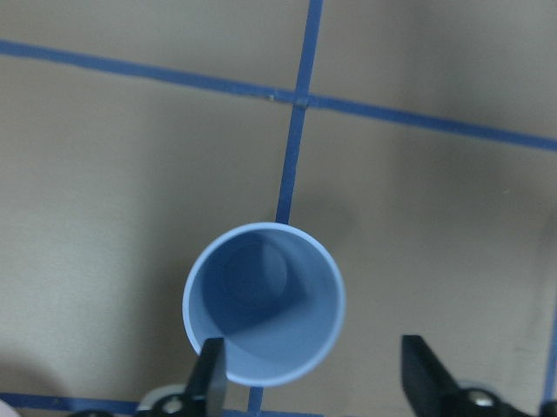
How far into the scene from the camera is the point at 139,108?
26.6 centimetres

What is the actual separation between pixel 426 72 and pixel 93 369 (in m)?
0.308

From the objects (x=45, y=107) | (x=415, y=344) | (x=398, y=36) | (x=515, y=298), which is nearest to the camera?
(x=415, y=344)

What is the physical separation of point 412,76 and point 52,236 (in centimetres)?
26.7

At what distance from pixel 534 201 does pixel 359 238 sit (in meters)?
0.138

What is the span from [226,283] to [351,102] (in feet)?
0.501

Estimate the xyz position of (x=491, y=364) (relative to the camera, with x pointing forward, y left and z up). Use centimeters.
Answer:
(30.8, -15.6, -12.0)

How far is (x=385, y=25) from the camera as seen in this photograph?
0.282 m

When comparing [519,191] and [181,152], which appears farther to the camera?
[519,191]

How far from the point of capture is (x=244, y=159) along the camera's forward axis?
27.7 centimetres

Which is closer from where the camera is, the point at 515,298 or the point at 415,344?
the point at 415,344

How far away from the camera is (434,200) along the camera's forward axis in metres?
0.295

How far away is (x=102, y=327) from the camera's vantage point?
0.272 meters

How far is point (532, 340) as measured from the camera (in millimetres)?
312

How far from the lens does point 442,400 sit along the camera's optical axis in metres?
0.114

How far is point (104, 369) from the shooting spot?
0.274m

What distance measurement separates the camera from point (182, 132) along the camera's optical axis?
10.65 inches

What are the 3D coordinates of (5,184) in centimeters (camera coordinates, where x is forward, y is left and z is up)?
(26.0, 17.9, 1.5)

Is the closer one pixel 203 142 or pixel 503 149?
pixel 203 142

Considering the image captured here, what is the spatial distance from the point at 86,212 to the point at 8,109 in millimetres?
80

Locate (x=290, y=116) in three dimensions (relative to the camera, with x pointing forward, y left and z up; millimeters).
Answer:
(279, -3, 62)

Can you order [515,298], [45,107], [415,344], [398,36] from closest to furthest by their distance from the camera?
[415,344], [45,107], [398,36], [515,298]

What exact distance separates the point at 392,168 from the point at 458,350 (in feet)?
0.478
